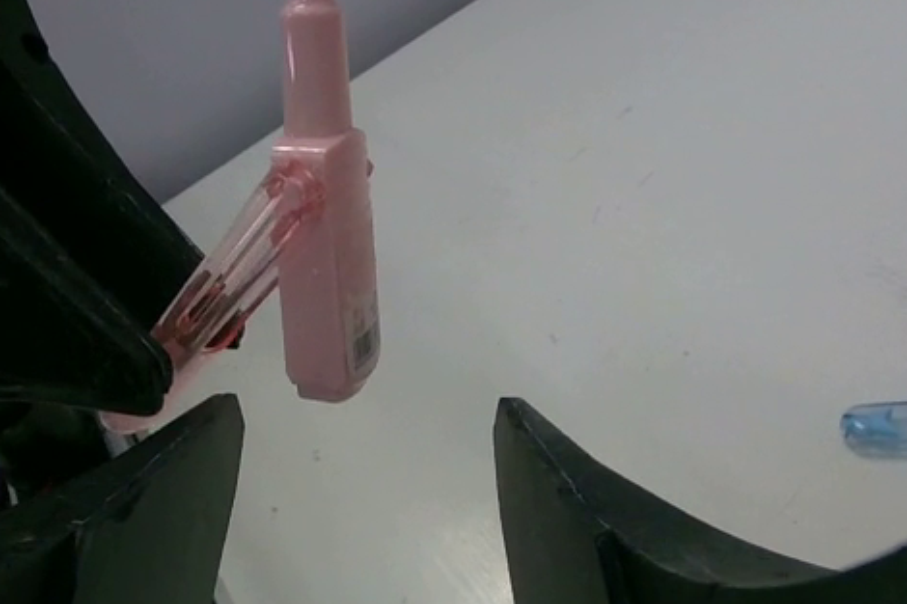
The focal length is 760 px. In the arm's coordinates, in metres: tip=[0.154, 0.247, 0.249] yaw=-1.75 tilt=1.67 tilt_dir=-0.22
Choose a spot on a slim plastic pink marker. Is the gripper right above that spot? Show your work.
Slim plastic pink marker: at (302, 236)
Where the gripper would land: (363, 414)
Error right in the picture ~ 0.005 m (as if seen from straight overhead; perspective puts the point's pixel left of the landing spot)
Error up in the picture ~ 0.008 m
Picture right, in the arm's axes = (cos(yaw), sin(yaw)) = (cos(-1.75), sin(-1.75)) = (-0.178, -0.984)
Picture up, in the arm's axes = (-sin(yaw), cos(yaw)) = (0.984, -0.178)
Move = error right * picture right + error up * picture up = 0.005 * (-0.178, -0.984) + 0.008 * (0.984, -0.178) = (0.007, -0.006) m
Goal = tip + move = (0.154, 0.247) + (0.007, -0.006) = (0.161, 0.241) m
Length of the move = sqrt(0.007**2 + (-0.006)**2) = 0.009 m
Lined up (within 0.02 m)? 0.009 < 0.02, so yes
